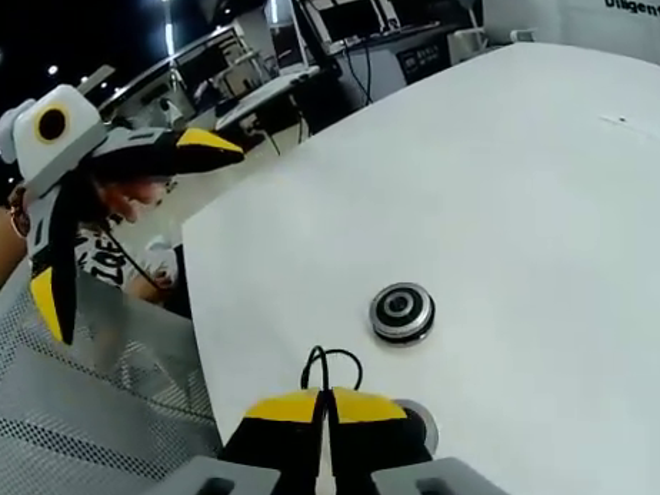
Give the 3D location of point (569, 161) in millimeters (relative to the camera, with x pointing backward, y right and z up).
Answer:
(-241, 259, 91)

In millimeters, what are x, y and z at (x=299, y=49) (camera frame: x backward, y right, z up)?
(-567, -64, 441)

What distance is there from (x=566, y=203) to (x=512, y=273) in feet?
0.330

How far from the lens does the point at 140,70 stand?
3.802 meters

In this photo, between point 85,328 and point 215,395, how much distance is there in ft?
0.418

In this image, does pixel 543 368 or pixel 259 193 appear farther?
pixel 259 193

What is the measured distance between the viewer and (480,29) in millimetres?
1643

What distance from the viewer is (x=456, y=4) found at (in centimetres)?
167.1

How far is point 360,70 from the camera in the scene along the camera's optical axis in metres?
1.987

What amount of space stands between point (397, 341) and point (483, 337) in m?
0.056

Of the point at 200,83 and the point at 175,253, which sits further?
the point at 200,83

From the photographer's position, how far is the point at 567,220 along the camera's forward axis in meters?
0.197

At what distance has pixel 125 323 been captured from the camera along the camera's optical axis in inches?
9.01

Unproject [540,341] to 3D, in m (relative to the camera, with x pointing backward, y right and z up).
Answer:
(-0.147, 0.130, -0.058)

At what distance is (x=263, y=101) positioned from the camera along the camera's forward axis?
1.947ft

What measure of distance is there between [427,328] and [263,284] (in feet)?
0.561

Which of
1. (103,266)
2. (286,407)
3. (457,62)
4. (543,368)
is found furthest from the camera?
(457,62)

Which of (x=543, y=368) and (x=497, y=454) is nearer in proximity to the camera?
(x=497, y=454)

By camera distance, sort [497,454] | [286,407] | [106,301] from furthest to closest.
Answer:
1. [106,301]
2. [497,454]
3. [286,407]

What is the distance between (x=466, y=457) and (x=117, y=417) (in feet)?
0.770

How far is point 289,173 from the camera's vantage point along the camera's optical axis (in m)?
0.480

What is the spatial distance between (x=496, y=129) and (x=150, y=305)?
18.53 inches

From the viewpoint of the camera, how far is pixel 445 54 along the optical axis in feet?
6.025
